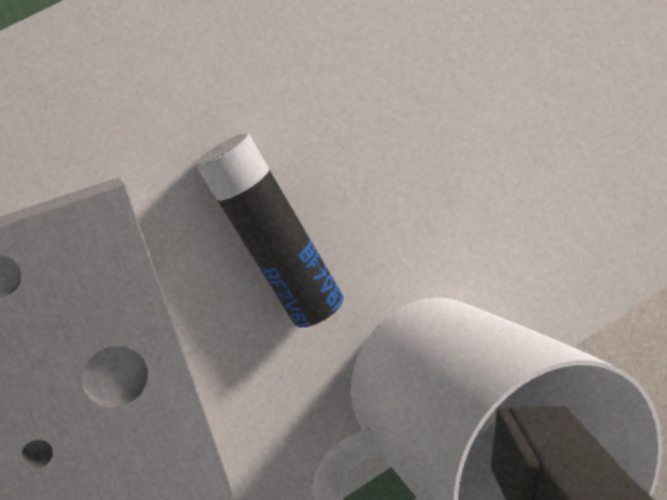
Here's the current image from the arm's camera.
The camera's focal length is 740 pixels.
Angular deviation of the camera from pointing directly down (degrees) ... 25
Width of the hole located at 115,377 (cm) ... 2
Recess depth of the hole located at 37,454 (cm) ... 1
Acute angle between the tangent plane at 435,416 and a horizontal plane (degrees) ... 88
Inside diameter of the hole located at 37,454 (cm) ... 1
